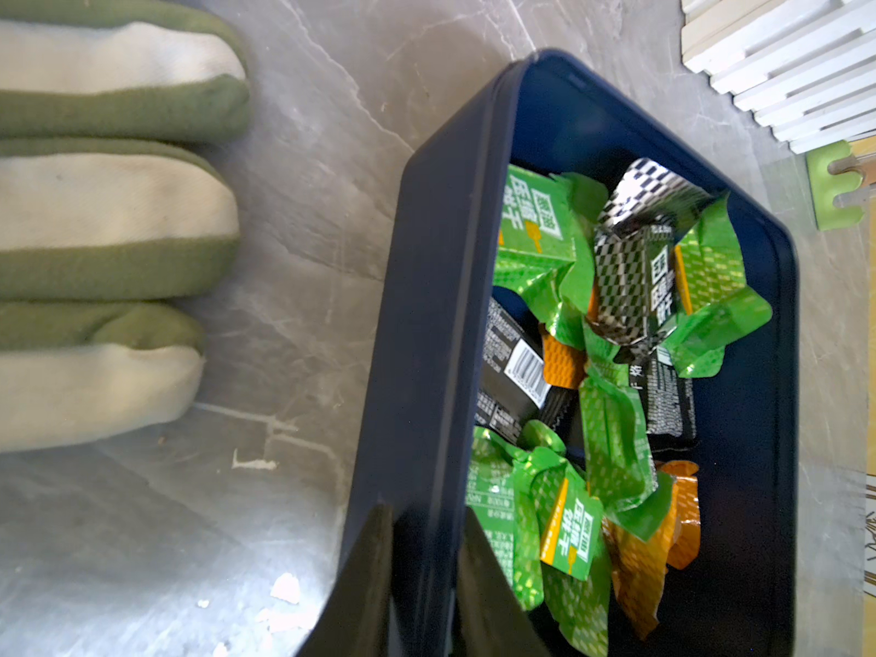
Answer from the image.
* **vertical end effector jog to the cream-and-green fabric glove at [58, 199] in wrist frame:** Up 7.2cm
* **the cream-and-green fabric glove at [58, 199] L/R of the fingertips:** Left
* **fingertip plane to the cream-and-green fabric glove at [58, 199]:** 2.8cm
